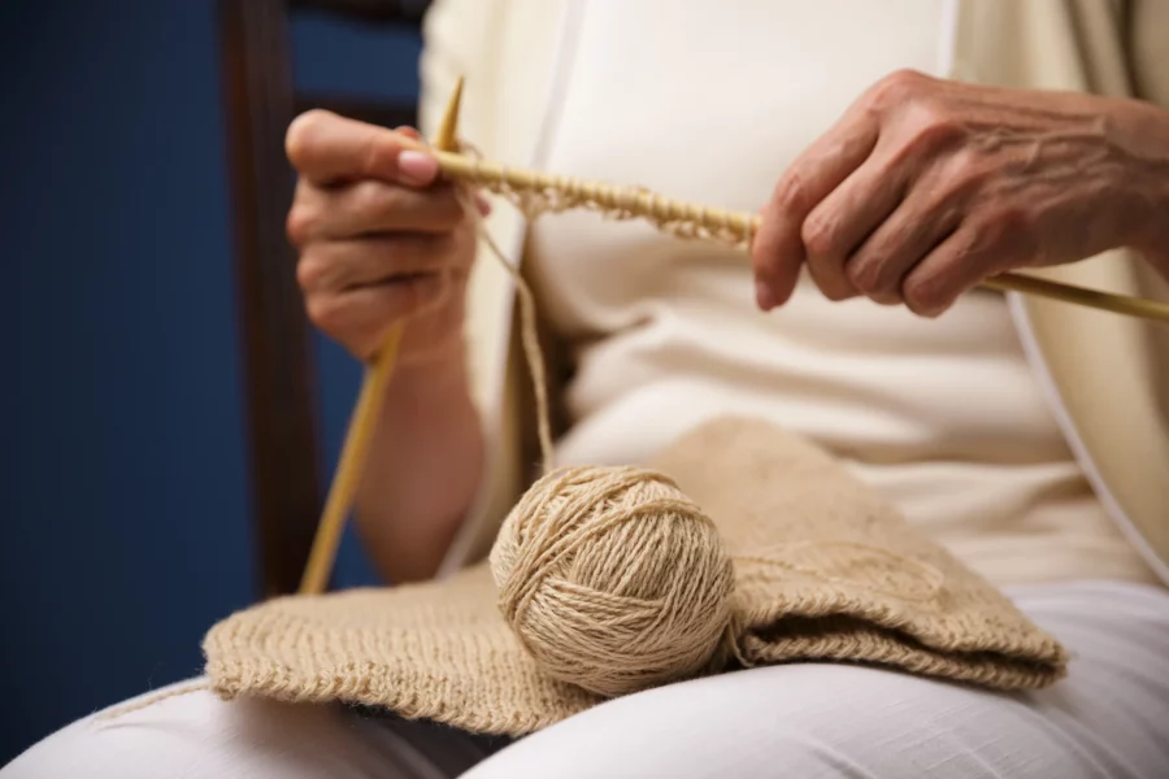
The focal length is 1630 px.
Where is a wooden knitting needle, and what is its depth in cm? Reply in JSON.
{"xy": [363, 416], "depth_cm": 69.2}
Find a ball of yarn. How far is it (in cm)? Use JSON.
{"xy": [612, 578], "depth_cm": 50.5}
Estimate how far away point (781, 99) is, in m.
0.697
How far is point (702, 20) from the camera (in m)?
0.728
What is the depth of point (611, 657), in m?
0.509
